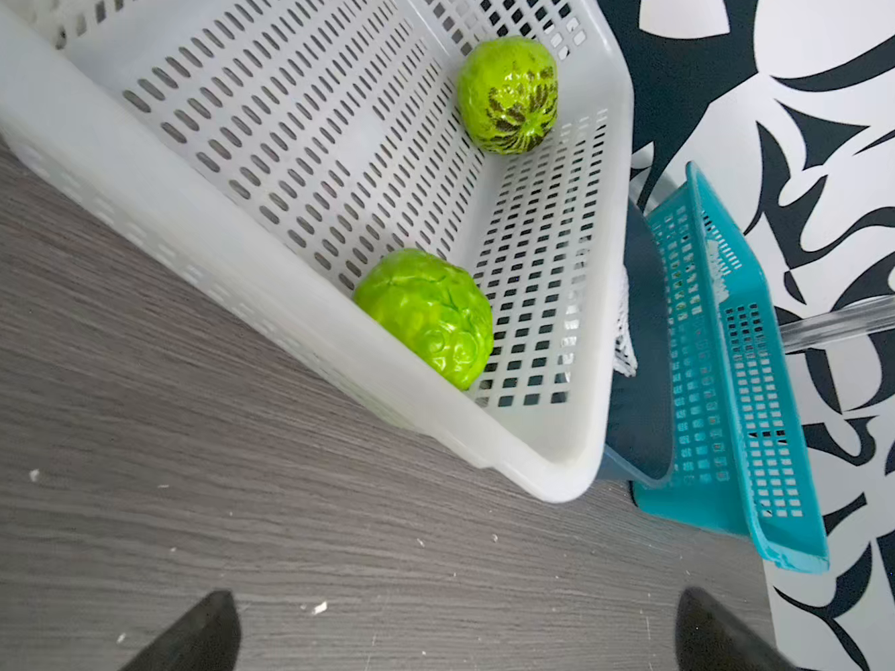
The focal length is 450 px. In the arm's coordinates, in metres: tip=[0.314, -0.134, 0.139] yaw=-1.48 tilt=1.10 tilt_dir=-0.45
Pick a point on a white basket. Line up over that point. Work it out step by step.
White basket: pixel (237, 110)
Spot straight below the gripper: (227, 595)
Error right in the picture ≈ -0.038 m, after correcting for the viewing angle (in raw pixels, the point is right of the landing spot)
Error up in the picture ≈ 0.203 m
Picture right, in the arm's axes = (cos(yaw), sin(yaw)) = (cos(-1.48), sin(-1.48)) = (0.091, -0.996)
Picture up, in the arm's axes = (-sin(yaw), cos(yaw)) = (0.996, 0.091)
Move = error right * picture right + error up * picture up = -0.038 * (0.091, -0.996) + 0.203 * (0.996, 0.091) = (0.199, 0.056) m
Target = tip + move = (0.314, -0.134) + (0.199, 0.056) = (0.513, -0.078) m
Length of the move = sqrt(0.199^2 + 0.056^2) = 0.207 m
Lined up before the move (within 0.02 m)? 0.207 >= 0.02, so no
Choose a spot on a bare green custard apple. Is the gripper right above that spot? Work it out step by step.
Bare green custard apple: pixel (510, 68)
Spot straight below the gripper: (227, 595)
Error right in the picture ≈ 0.101 m
Error up in the picture ≈ 0.299 m
Picture right, in the arm's axes = (cos(yaw), sin(yaw)) = (cos(-1.48), sin(-1.48)) = (0.091, -0.996)
Picture up, in the arm's axes = (-sin(yaw), cos(yaw)) = (0.996, 0.091)
Move = error right * picture right + error up * picture up = 0.101 * (0.091, -0.996) + 0.299 * (0.996, 0.091) = (0.307, -0.073) m
Target = tip + move = (0.314, -0.134) + (0.307, -0.073) = (0.621, -0.207) m
Length of the move = sqrt(0.307^2 + (-0.073)^2) = 0.316 m
Lined up (within 0.02 m)? 0.316 >= 0.02, so no
